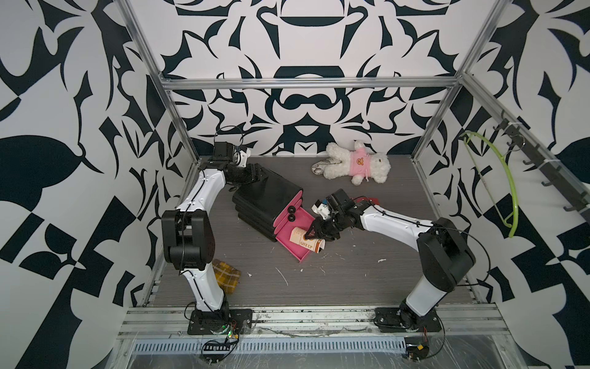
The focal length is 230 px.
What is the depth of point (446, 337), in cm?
71.4
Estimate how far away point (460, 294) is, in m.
0.824
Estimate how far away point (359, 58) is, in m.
0.890
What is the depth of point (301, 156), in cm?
124.3
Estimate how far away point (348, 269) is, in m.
0.864
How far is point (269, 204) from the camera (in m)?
0.833
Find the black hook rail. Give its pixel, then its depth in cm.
(559, 179), 55.8 cm
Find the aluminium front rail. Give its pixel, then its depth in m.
(163, 321), 0.769 m
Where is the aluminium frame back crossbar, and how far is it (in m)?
(215, 82), 0.945 m
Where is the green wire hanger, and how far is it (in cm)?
(516, 221), 67.1 cm
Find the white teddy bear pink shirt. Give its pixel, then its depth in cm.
(358, 164), 108.8 cm
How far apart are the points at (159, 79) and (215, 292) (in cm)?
81.7
